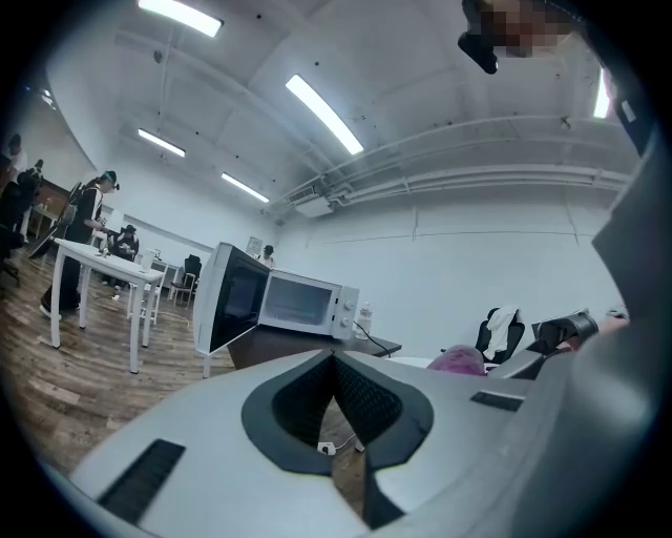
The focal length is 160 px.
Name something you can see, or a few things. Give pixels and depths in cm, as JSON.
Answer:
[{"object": "open microwave", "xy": [299, 304], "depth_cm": 67.9}]

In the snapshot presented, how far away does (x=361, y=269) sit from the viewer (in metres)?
2.743

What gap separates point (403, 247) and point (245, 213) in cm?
434.9

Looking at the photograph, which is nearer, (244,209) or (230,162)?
(230,162)

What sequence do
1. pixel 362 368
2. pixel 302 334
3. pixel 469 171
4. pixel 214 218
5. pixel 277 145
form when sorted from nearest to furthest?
pixel 362 368, pixel 302 334, pixel 469 171, pixel 277 145, pixel 214 218

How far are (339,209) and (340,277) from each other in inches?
66.93

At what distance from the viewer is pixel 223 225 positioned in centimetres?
374.9

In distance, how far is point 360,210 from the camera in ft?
10.458

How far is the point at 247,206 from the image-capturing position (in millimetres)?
4169

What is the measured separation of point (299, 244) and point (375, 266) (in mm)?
2340

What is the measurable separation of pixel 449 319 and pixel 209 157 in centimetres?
553.4

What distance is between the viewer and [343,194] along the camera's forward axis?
282.8 cm

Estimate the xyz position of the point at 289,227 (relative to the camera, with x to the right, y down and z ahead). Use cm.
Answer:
(-150.8, -132.4, 484.4)

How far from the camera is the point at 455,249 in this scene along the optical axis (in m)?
1.887

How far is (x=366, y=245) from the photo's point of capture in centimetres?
283.1

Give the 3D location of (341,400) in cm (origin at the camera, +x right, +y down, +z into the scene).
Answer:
(0.3, 8.5, 8.5)

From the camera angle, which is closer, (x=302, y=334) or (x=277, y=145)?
(x=302, y=334)

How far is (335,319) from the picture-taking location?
2.275 feet
